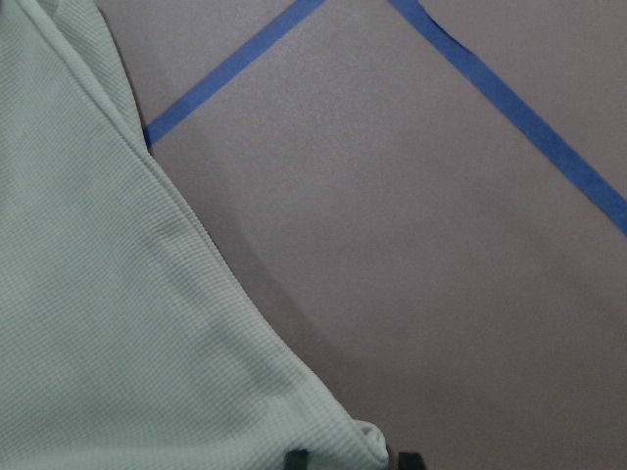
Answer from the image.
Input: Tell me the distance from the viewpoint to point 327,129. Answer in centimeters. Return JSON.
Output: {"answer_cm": 20.1}
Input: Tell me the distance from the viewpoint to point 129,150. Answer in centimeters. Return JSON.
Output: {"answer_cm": 20.1}
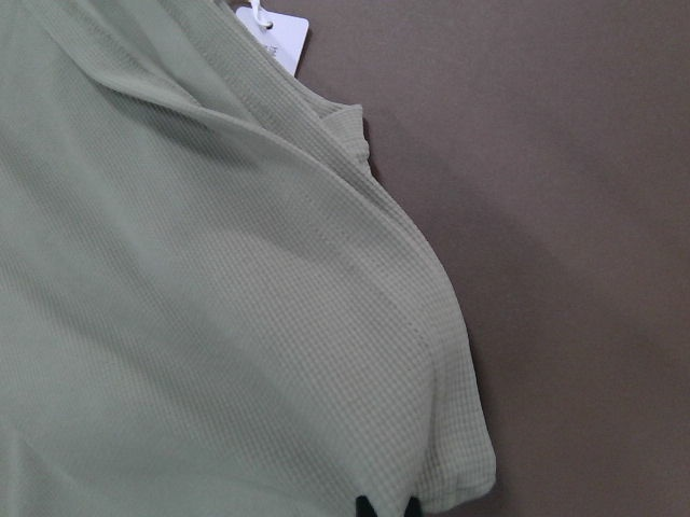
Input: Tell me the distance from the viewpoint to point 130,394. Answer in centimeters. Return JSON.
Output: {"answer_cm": 22.0}
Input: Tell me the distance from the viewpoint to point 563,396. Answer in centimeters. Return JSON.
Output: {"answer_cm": 19.0}
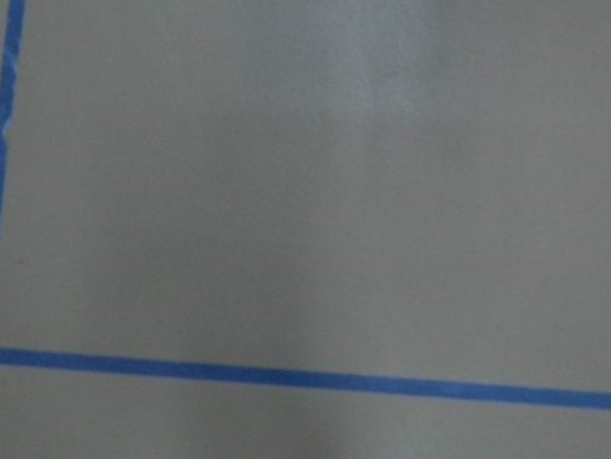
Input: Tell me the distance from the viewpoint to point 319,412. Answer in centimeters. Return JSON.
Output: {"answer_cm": 33.8}
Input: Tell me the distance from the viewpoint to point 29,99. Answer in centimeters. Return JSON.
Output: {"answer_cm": 35.7}
